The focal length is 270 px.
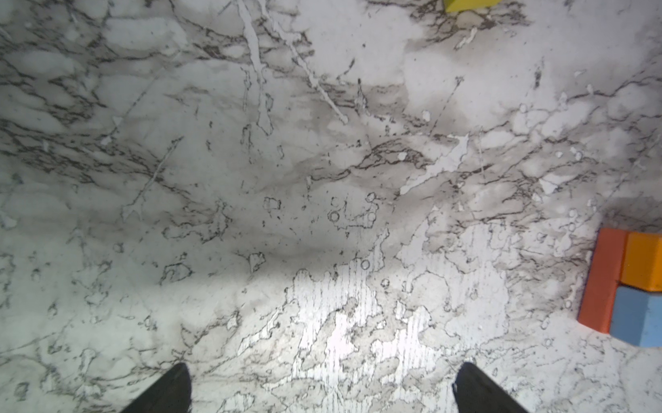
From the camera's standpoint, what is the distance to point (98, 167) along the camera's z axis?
0.400 feet

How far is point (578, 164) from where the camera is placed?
0.17 m

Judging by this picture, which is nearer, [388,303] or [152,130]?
[152,130]

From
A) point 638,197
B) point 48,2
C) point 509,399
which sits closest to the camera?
point 509,399

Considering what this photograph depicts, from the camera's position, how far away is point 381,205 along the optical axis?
149mm

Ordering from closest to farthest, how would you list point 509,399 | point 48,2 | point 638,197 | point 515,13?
point 509,399
point 48,2
point 515,13
point 638,197

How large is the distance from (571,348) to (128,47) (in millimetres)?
301

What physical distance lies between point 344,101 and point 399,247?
0.260 ft

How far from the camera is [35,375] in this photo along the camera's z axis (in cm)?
12.1

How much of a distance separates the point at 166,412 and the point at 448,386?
159mm

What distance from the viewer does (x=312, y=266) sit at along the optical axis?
0.14m

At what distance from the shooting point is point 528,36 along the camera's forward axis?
16.0cm

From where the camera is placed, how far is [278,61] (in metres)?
0.14

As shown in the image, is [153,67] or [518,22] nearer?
[153,67]

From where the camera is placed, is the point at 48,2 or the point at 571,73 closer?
the point at 48,2

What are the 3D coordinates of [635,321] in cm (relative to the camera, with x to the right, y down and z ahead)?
(17.0, 6.0, 15.4)

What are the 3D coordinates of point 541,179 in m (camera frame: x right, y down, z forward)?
(0.125, -0.015, 0.168)

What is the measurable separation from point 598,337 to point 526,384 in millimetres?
60

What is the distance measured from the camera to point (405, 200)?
5.98 inches

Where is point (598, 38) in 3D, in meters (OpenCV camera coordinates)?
(0.154, -0.090, 0.169)

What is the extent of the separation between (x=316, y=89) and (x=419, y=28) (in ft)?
0.20

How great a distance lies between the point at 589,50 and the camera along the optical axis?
16.8 cm

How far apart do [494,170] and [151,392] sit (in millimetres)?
183
